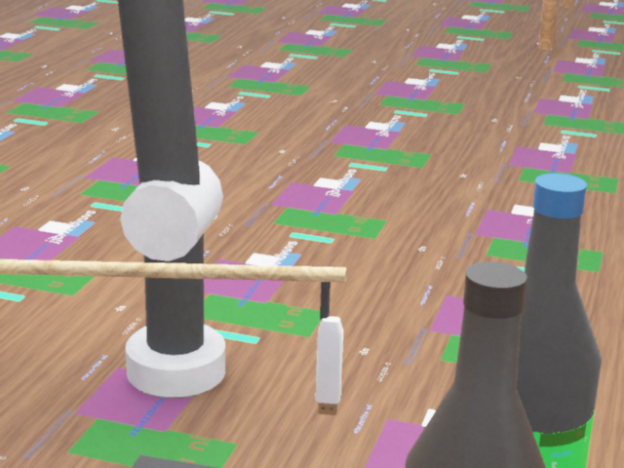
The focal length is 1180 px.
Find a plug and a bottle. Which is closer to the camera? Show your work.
Plug: pixel (329, 366), depth ≈ 49.3 cm
Bottle: pixel (557, 329), depth ≈ 71.6 cm
Compare the depths: 49.3 < 71.6
Closer: plug
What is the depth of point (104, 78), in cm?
194.6
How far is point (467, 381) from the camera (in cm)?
59.6
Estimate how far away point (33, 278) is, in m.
1.25
